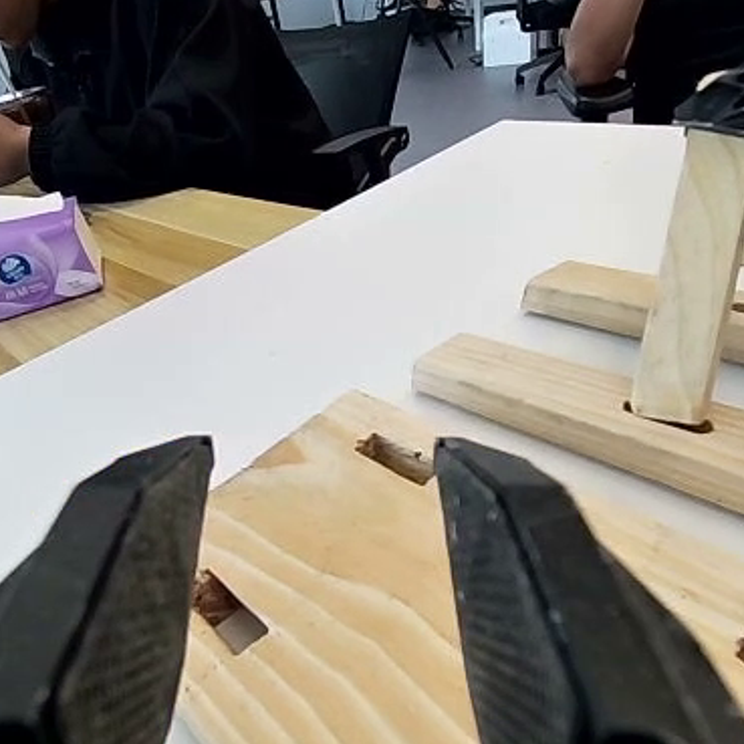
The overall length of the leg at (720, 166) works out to 10.2 centimeters.
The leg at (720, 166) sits 21.2 centimeters from the camera.
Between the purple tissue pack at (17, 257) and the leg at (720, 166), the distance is 49.2 centimeters.
